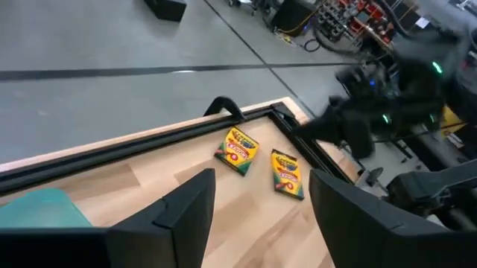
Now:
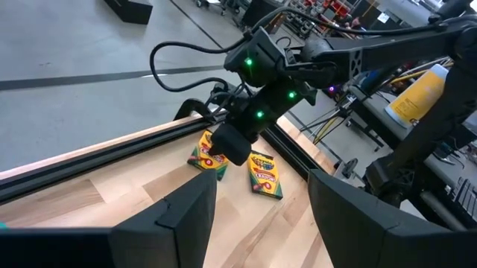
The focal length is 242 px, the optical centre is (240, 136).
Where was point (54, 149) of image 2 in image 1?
[89, 135]
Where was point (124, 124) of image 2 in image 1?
[152, 117]
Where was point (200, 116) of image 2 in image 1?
[230, 114]
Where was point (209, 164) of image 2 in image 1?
[234, 159]
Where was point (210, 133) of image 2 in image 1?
[237, 130]
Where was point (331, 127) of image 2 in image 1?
hidden
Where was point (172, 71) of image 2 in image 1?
[202, 68]
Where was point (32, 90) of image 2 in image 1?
[74, 80]
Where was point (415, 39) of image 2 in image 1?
moved
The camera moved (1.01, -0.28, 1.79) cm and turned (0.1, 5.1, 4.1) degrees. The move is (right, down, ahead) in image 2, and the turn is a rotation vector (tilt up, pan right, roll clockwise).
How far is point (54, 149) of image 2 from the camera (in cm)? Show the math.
Match in image 1: (89, 135)
Lens distortion: small
Without the rotation = (89, 135) rotated by (-0.1, -5.1, -4.1) degrees = (58, 148)
Parallax in x = 58 - 54 = 4 px, too small to triangulate
Depth by eye ~ 119.3 cm
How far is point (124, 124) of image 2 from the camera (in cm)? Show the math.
Match in image 1: (152, 117)
Lens distortion: small
Without the rotation = (152, 117) rotated by (-0.1, -5.1, -4.1) degrees = (126, 124)
Parallax in x = 126 - 124 = 2 px, too small to triangulate
Depth by eye ~ 152.3 cm
